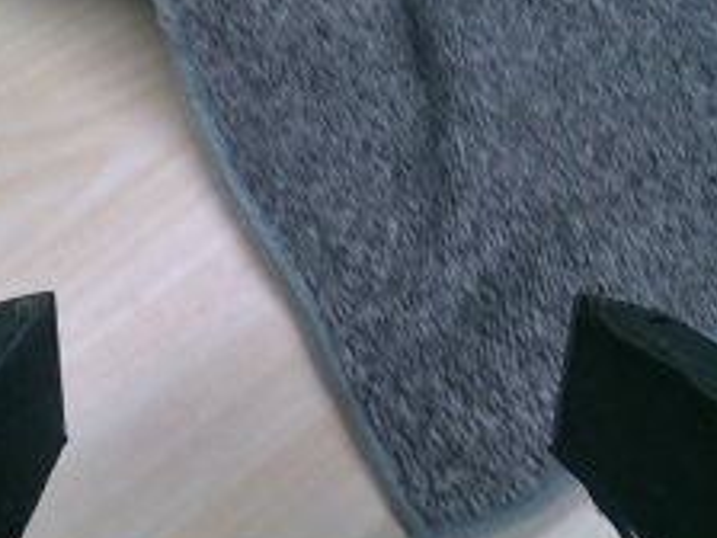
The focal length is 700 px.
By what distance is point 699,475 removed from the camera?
0.07m

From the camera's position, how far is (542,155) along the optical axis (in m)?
0.22

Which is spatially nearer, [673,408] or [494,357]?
[673,408]

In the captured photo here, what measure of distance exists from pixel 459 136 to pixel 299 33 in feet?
0.21

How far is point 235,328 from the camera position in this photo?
18.0cm

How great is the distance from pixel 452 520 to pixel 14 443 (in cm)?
11.2

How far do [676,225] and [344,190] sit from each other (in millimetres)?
92

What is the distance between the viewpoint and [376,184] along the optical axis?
20.7 cm

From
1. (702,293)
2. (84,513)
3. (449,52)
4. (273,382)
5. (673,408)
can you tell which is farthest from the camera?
(449,52)

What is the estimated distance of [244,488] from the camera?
15.9 centimetres

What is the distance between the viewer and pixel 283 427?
0.550ft

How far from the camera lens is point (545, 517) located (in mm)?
164

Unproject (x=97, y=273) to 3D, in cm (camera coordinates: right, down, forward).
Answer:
(-7.2, 0.1, 18.3)

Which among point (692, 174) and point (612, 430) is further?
point (692, 174)

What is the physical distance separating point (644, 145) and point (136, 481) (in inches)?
6.82

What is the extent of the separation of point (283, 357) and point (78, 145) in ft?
0.31

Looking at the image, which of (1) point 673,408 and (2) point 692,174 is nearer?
(1) point 673,408

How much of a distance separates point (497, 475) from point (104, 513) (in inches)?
3.65

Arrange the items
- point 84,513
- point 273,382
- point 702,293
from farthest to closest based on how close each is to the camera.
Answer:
point 702,293 → point 273,382 → point 84,513

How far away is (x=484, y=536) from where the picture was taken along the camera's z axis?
16.0 centimetres

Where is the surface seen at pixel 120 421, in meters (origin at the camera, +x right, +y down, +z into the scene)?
(-0.059, 0.038, 0.164)

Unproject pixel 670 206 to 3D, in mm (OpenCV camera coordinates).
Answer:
(86, -17, 212)

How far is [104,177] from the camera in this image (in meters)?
0.20
